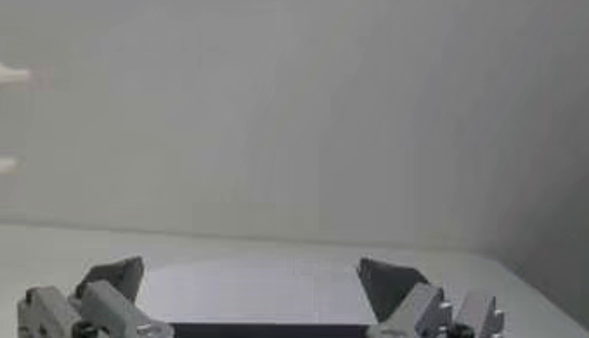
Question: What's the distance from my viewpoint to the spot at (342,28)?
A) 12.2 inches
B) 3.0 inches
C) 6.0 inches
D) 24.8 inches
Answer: D)

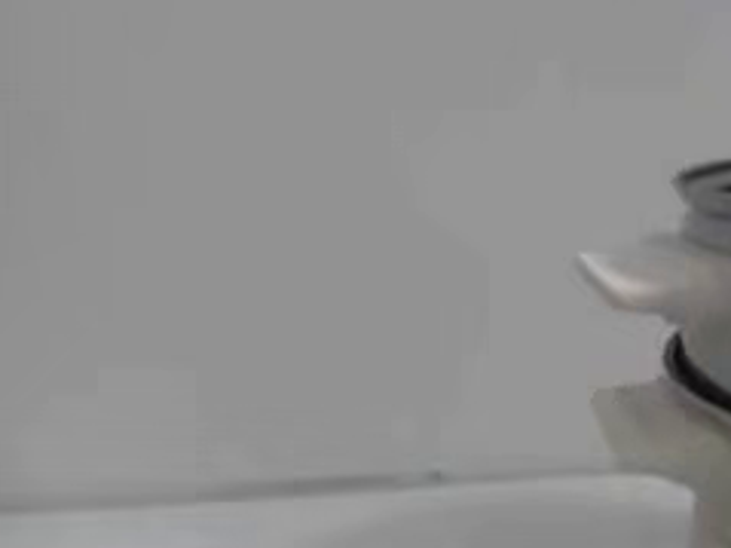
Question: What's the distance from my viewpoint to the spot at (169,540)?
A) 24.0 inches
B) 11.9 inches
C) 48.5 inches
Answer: A)

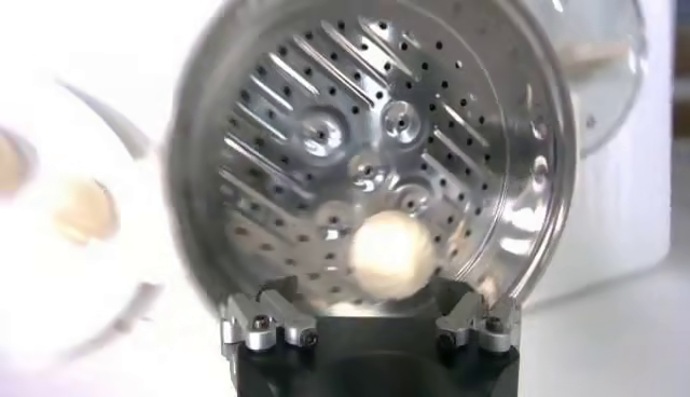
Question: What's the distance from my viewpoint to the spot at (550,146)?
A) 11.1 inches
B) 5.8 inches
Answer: A)

